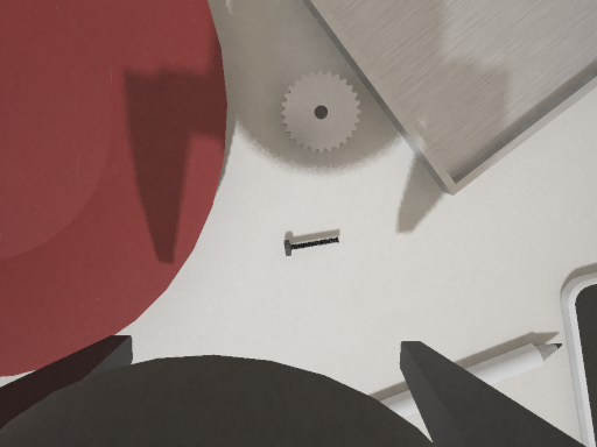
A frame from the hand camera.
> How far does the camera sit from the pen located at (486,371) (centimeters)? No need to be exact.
19 centimeters
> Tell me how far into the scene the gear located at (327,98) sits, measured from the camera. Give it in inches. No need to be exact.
6 inches
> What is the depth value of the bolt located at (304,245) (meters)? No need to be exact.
0.18 meters
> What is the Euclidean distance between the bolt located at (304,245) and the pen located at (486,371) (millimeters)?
102 millimeters
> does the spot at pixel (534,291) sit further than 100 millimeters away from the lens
yes
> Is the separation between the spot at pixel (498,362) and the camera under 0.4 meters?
yes
